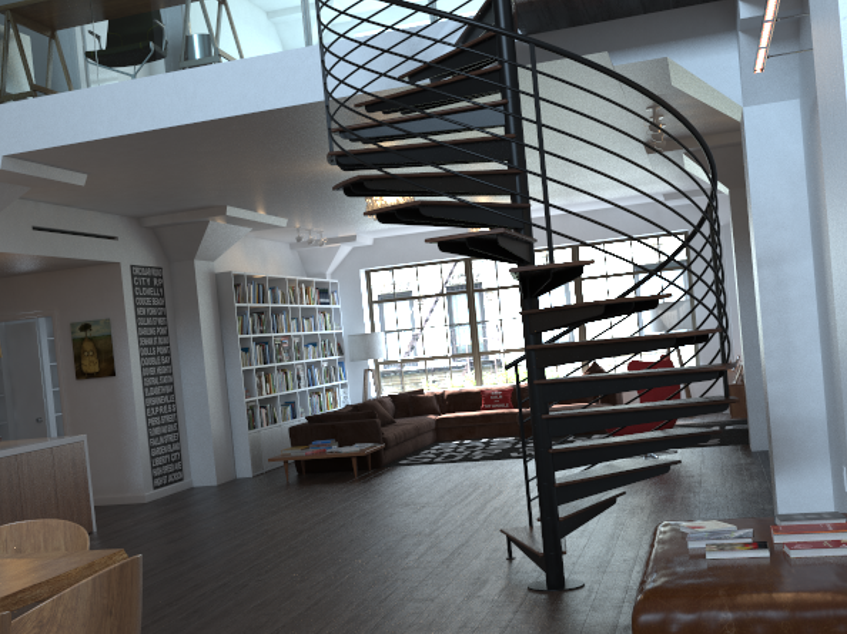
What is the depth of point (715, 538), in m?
5.063
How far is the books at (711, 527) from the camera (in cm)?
540.0
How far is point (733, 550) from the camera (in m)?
4.799
